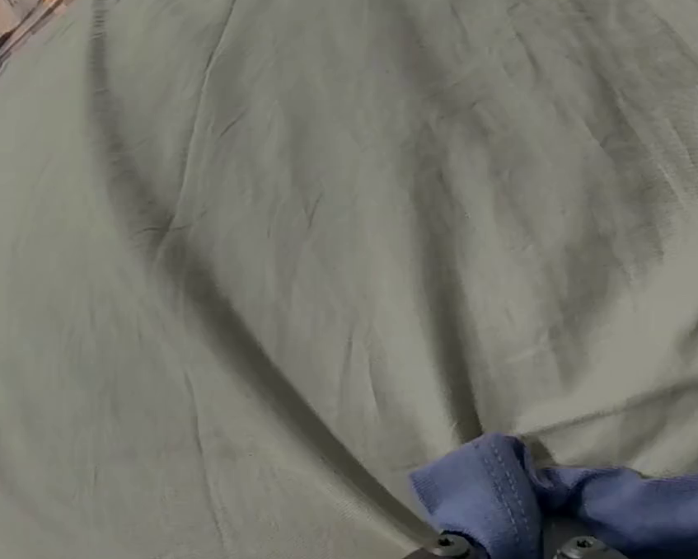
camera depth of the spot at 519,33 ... 15 centimeters
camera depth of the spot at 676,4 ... 13 centimeters
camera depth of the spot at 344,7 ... 20 centimeters
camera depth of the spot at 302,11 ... 21 centimeters
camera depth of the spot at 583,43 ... 13 centimeters
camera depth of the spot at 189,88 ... 21 centimeters
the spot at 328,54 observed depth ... 18 centimeters
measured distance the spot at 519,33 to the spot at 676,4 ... 6 centimeters
